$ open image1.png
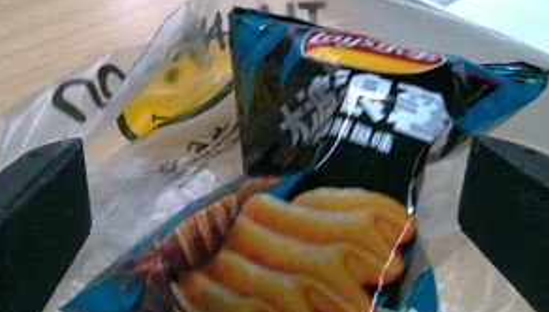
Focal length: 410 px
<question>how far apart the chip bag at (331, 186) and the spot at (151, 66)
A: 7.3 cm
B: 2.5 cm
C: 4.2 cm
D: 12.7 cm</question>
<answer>D</answer>
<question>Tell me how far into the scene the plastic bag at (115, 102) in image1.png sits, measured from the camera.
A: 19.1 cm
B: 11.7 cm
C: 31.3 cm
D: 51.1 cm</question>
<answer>A</answer>
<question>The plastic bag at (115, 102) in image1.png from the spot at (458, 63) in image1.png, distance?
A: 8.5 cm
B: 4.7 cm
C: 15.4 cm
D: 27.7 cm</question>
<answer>C</answer>
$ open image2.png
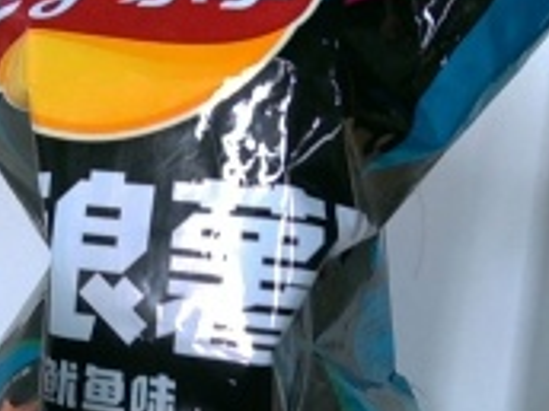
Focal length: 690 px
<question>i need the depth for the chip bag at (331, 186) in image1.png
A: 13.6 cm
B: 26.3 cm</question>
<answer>A</answer>
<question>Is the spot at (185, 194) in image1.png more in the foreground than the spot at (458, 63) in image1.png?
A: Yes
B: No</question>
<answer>B</answer>
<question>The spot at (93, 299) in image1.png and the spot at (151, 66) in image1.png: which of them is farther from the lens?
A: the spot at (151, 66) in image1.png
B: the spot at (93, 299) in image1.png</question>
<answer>A</answer>
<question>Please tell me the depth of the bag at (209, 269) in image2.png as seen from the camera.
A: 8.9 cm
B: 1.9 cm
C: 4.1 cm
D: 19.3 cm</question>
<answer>A</answer>
